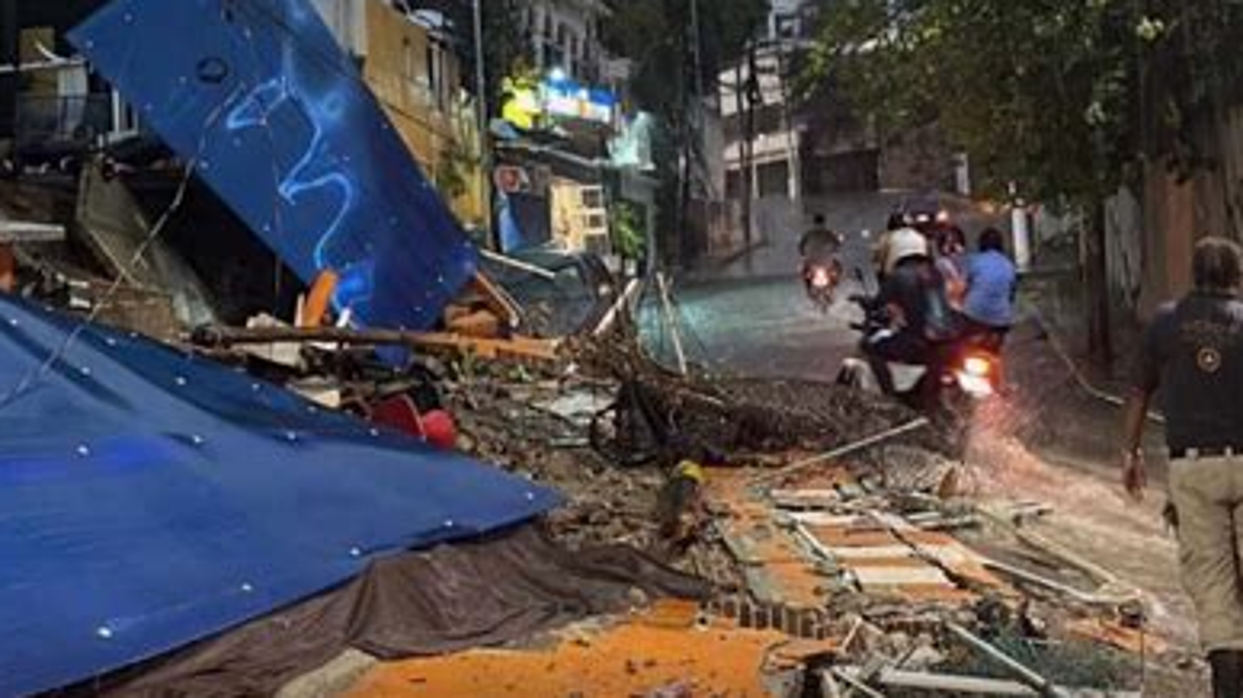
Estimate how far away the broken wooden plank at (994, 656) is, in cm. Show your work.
Edges: (944, 621), (1054, 694)
Actual size ~ 43.2 cm
Size in pixels = sqrt((1054 - 944)**2 + (694 - 621)**2) = 132 px
Focal length ~ 1740 px
Depth = focal length * actual size / size in pixels = 1740 * 43.2 / 132 = 569.5 cm
